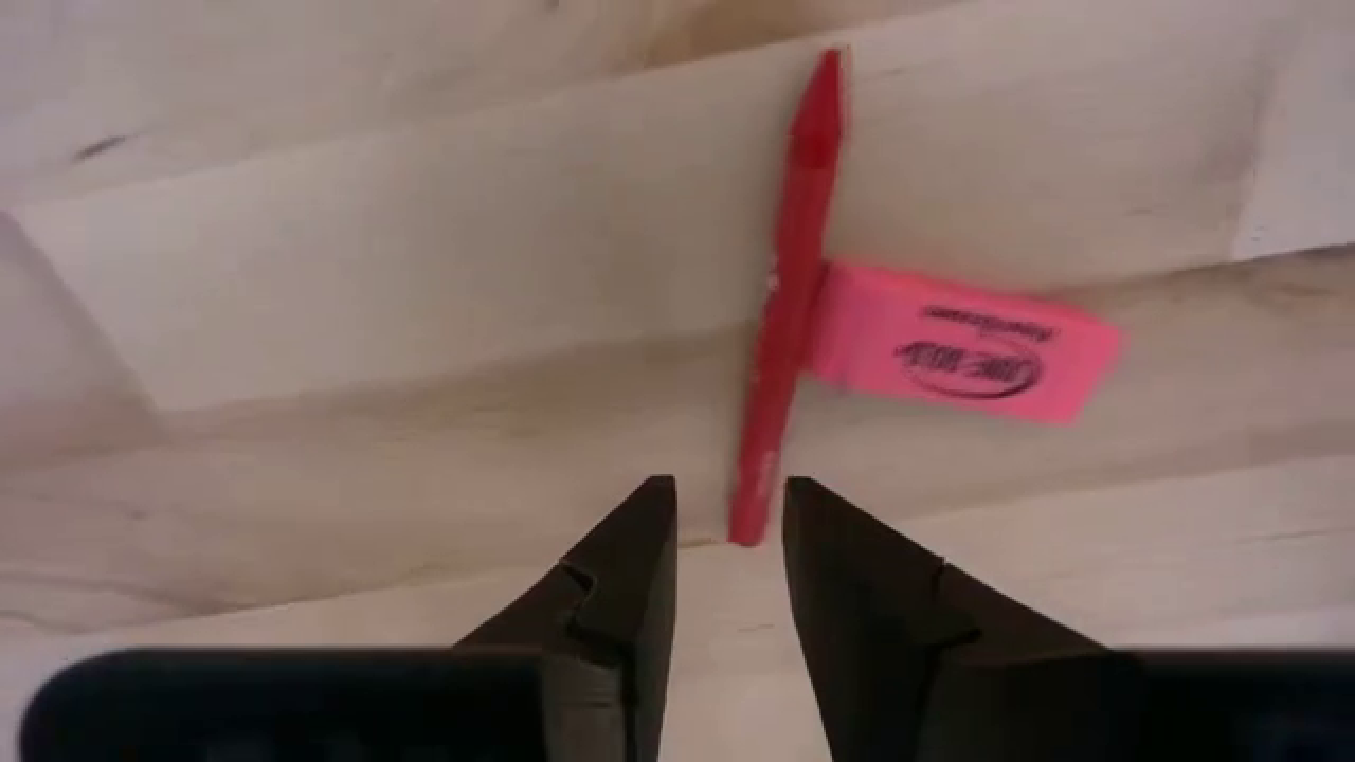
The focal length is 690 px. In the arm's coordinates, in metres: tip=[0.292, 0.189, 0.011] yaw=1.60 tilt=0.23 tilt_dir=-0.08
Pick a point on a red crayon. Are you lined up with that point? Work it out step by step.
Red crayon: pixel (782, 318)
Going straight down, the gripper lands at: (732, 432)
Error right in the image ≈ 0.007 m
Error up in the image ≈ 0.024 m
Image right, in the arm's axes = (cos(yaw), sin(yaw)) = (cos(1.60), sin(1.60)) = (-0.029, 1.000)
Image up, in the arm's axes = (-sin(yaw), cos(yaw)) = (-1.000, -0.029)
Move = error right × image right + error up × image up = 0.007 × (-0.029, 1.000) + 0.024 × (-1.000, -0.029) = (-0.024, 0.006) m
Goal = tip + move = (0.292, 0.189) + (-0.024, 0.006) = (0.268, 0.195) m
Length of the move = √((-0.024)² + 0.006²) = 0.025 m
Lined up (within 0.02 m)? 0.025 ≥ 0.02, so no
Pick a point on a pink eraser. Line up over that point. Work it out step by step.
Pink eraser: pixel (964, 352)
Going straight down, the gripper lands at: (732, 432)
Error right in the image ≈ 0.037 m
Error up in the image ≈ 0.019 m
Image right, in the arm's axes = (cos(yaw), sin(yaw)) = (cos(1.60), sin(1.60)) = (-0.029, 1.000)
Image up, in the arm's axes = (-sin(yaw), cos(yaw)) = (-1.000, -0.029)
Move = error right × image right + error up × image up = 0.037 × (-0.029, 1.000) + 0.019 × (-1.000, -0.029) = (-0.020, 0.036) m
Goal = tip + move = (0.292, 0.189) + (-0.020, 0.036) = (0.272, 0.225) m
Length of the move = √((-0.020)² + 0.036²) = 0.041 m
Lined up before the move (within 0.02 m)? 0.041 ≥ 0.02, so no
